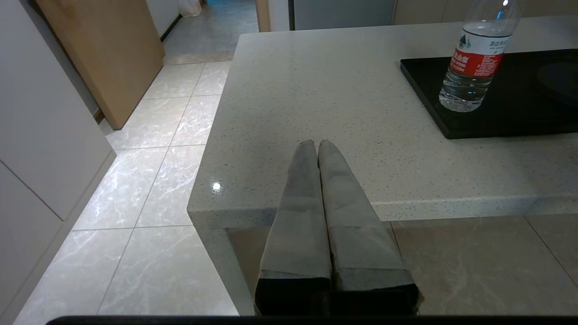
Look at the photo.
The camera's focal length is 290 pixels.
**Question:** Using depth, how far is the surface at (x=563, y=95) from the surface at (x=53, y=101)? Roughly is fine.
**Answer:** About 179 centimetres

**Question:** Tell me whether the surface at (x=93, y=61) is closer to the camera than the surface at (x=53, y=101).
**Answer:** No

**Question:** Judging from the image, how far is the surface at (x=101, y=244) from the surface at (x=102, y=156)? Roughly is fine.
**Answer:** About 57 centimetres

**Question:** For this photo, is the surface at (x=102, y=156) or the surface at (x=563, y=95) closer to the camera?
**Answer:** The surface at (x=563, y=95)

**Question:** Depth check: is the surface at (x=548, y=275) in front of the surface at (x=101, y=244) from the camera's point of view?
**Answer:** Yes

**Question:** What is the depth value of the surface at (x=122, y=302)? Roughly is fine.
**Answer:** About 115 centimetres

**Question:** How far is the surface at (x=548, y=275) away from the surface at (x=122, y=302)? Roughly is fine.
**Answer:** About 166 centimetres

